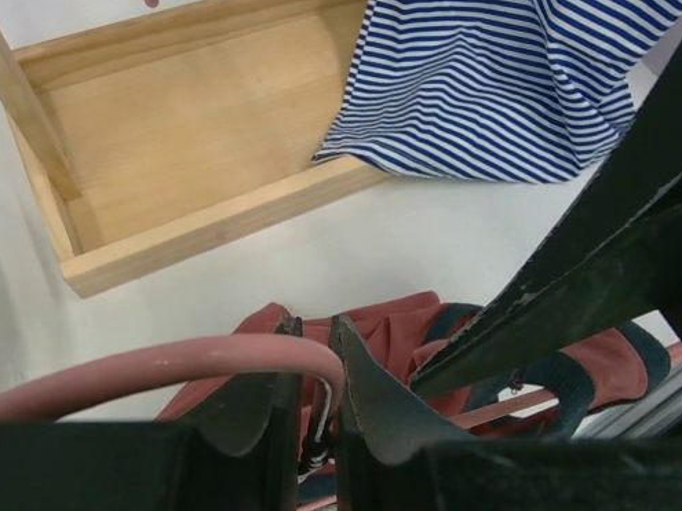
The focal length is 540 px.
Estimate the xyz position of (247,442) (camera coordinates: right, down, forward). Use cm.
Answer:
(-1.2, 2.3, 6.6)

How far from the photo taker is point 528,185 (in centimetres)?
56.8

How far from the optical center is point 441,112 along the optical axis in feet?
1.684

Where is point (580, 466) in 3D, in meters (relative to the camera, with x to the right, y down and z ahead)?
(0.014, 0.013, 0.033)

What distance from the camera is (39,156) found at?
411 millimetres

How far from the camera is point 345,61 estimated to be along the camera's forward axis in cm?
58.9

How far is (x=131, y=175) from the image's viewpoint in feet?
1.638

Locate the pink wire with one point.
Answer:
(141, 373)

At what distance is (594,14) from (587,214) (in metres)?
0.417

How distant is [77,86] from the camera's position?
525mm

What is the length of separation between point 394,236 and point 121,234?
253 mm

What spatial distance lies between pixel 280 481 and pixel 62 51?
1.729ft

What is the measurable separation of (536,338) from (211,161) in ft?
1.400

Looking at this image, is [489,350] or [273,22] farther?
[273,22]

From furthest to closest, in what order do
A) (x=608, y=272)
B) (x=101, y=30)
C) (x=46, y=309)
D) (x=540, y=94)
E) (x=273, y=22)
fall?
(x=273, y=22), (x=540, y=94), (x=101, y=30), (x=46, y=309), (x=608, y=272)

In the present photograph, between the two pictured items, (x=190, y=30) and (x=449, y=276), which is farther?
(x=190, y=30)

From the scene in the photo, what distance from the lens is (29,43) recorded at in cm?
54.4

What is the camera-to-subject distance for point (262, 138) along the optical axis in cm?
53.6
